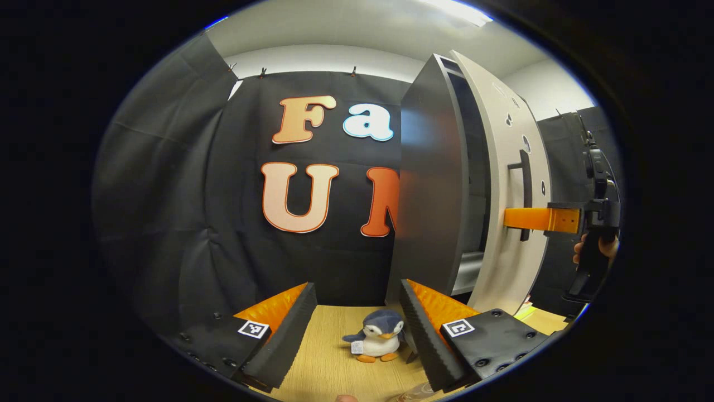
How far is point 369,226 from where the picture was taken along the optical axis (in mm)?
687

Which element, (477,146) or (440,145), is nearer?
(440,145)

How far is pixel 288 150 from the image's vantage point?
69.7 centimetres

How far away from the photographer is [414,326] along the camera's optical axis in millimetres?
86

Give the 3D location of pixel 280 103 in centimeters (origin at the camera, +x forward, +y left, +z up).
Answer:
(70.9, 37.9, 57.8)

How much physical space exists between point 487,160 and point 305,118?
2.700ft

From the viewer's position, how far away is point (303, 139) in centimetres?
70.6

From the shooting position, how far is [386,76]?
780 millimetres

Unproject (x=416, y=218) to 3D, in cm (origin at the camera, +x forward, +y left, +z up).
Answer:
(42.8, -15.2, -4.1)

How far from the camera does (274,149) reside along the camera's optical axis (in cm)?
69.5

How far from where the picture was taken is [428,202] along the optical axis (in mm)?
368

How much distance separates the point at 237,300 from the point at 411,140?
108.2cm

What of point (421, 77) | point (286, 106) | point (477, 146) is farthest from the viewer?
point (286, 106)

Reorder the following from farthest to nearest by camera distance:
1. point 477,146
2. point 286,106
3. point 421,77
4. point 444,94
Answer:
point 286,106 → point 477,146 → point 421,77 → point 444,94

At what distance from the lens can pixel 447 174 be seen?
297 millimetres

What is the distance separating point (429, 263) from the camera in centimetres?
32.6

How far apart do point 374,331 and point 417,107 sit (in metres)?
0.687

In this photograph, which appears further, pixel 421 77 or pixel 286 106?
pixel 286 106

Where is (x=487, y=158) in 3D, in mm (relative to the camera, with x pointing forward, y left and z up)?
(565, -541, 212)

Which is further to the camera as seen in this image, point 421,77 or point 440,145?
point 421,77

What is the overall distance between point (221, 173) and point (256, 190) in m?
0.208

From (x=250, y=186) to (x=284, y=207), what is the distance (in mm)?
205

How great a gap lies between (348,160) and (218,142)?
25.69 inches
